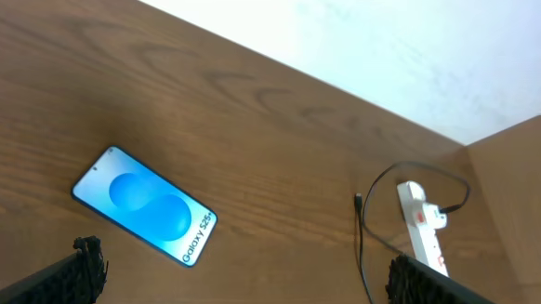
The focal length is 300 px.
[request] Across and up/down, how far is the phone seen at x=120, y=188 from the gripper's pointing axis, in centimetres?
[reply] 14.0 cm to the left and 10.0 cm down.
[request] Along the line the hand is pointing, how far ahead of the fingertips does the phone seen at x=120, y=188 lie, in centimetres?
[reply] 21.8 cm.
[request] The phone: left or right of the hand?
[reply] Left.
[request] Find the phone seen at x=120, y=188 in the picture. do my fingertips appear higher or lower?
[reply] Lower.
